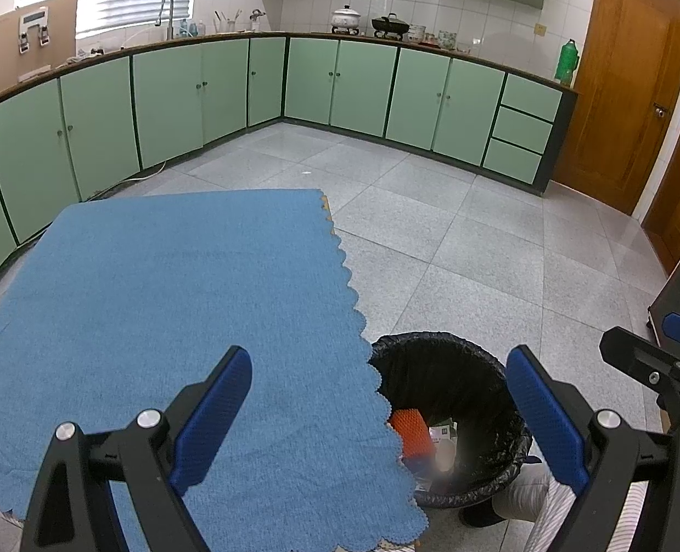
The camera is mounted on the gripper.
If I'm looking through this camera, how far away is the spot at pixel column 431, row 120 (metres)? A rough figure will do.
2.0 m
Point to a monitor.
This image doesn't seem to have a monitor in it.
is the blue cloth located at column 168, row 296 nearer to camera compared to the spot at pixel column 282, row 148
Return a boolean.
True
